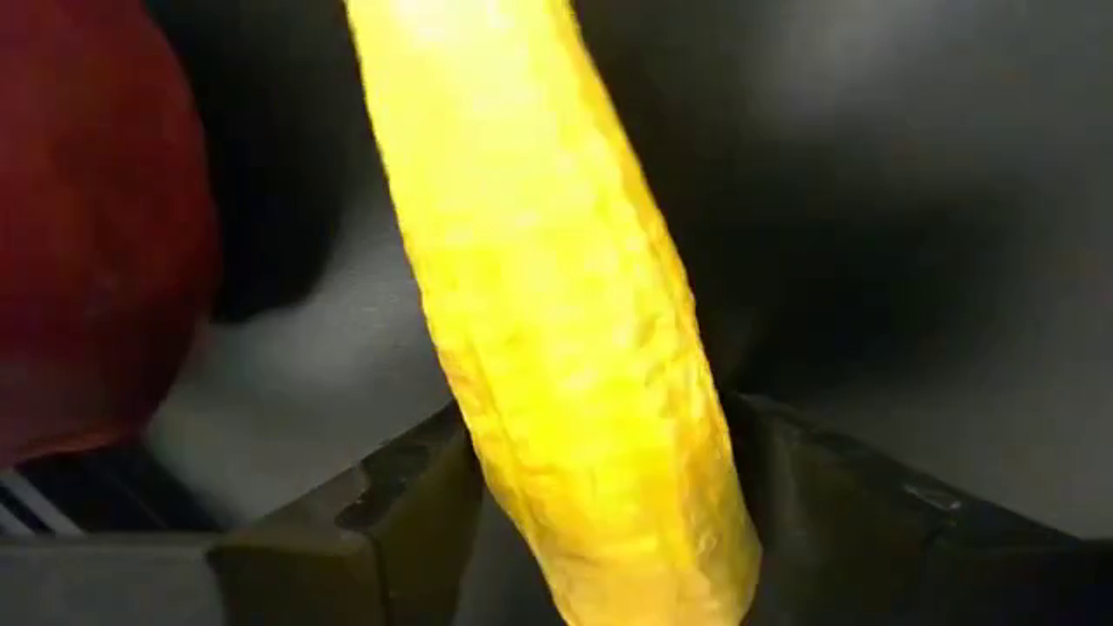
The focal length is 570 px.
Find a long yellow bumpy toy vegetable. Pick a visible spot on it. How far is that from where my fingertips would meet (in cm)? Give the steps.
Where the fingertips would meet: at (613, 416), depth ~ 11.0 cm
Long yellow bumpy toy vegetable: at (557, 331), depth ~ 7.0 cm
Ahead = object depth - fingertip depth = 7.0 - 11.0 = -4.0 cm
Right of the fingertips ~ -1.1 cm
Down from the fingertips ~ -1.7 cm
Straight-line distance = sqrt(ahead**2 + right**2 + down**2) = sqrt((-4.0)**2 + (-1.1)**2 + (-1.7)**2) = 4.5 cm
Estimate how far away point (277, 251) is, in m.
0.109
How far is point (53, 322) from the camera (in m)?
0.074
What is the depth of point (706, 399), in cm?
8.0
